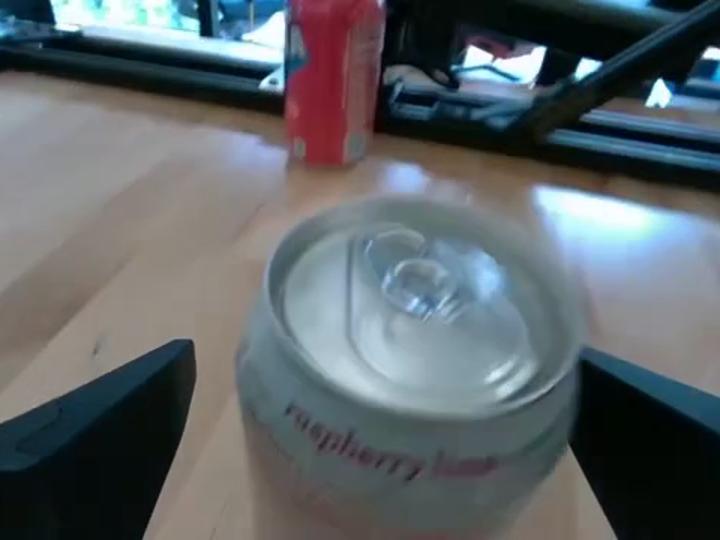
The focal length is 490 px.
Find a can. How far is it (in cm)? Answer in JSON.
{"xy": [336, 27], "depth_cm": 28.6}
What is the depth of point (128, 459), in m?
0.078
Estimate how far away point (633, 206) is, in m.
0.334
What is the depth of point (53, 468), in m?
0.060
